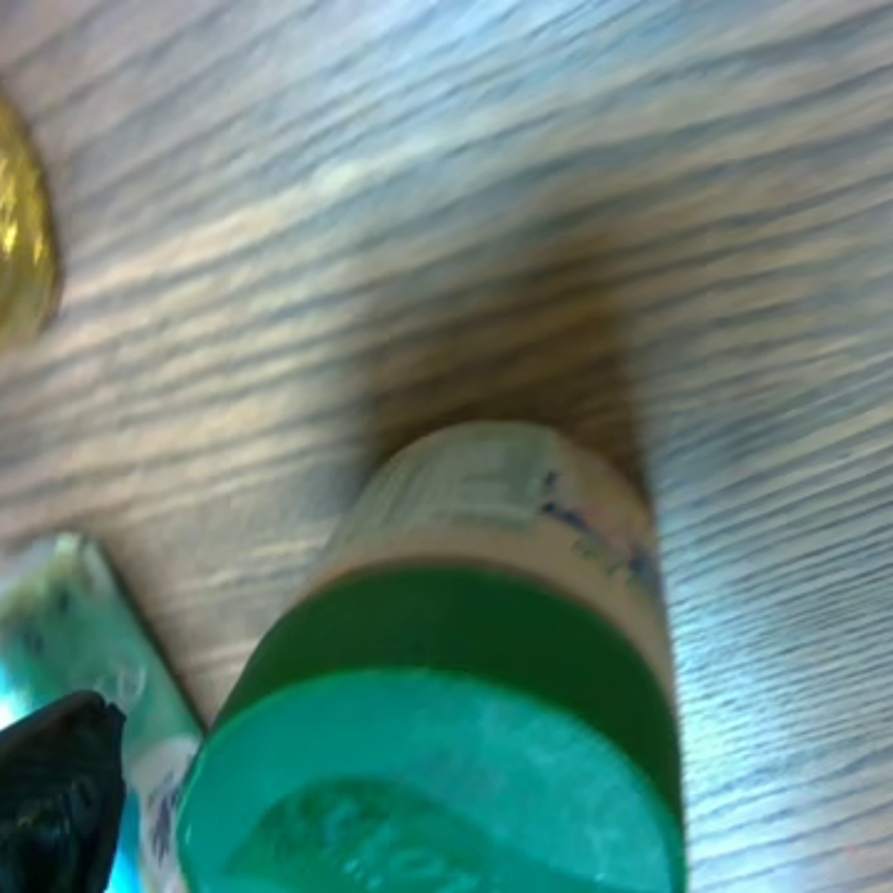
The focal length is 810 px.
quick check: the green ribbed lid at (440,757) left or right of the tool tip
Looks like left.
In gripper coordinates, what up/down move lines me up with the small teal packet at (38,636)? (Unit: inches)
The gripper's vertical error to the small teal packet at (38,636), expressed in its own frame, is 1.2 in down.
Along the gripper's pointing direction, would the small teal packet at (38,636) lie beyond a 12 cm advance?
No
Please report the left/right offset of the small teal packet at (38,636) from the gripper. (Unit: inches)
For the small teal packet at (38,636): 3.9 in to the left.
